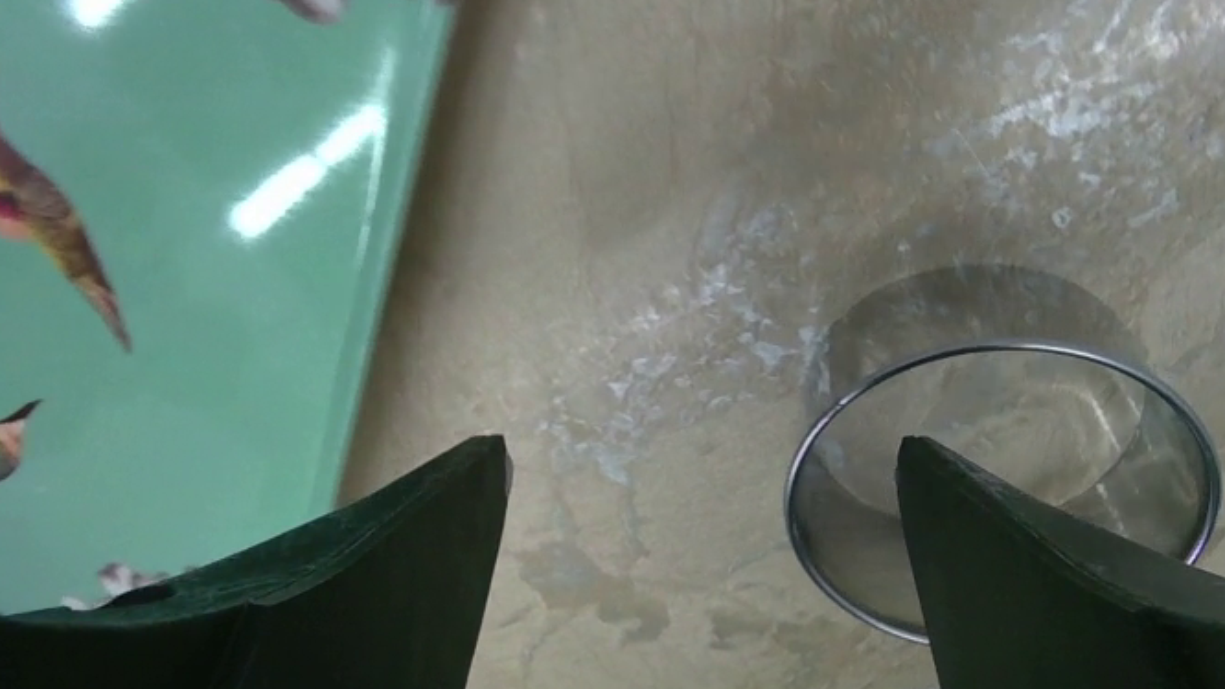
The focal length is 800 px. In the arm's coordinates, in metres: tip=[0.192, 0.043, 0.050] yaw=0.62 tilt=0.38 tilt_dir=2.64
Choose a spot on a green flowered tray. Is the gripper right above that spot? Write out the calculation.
Green flowered tray: at (184, 22)
Where the gripper would land: (735, 351)
Error right in the picture ≈ -0.110 m
Error up in the picture ≈ 0.073 m
Picture right, in the arm's axes = (cos(yaw), sin(yaw)) = (cos(0.62), sin(0.62)) = (0.814, 0.581)
Picture up, in the arm's axes = (-sin(yaw), cos(yaw)) = (-0.581, 0.814)
Move = error right × picture right + error up × picture up = -0.110 × (0.814, 0.581) + 0.073 × (-0.581, 0.814) = (-0.132, -0.004) m
New position = tip + move = (0.192, 0.043) + (-0.132, -0.004) = (0.060, 0.039) m
Length of the move = √((-0.132)² + (-0.004)²) = 0.132 m
Lined up (within 0.02 m)? 0.132 ≥ 0.02, so no
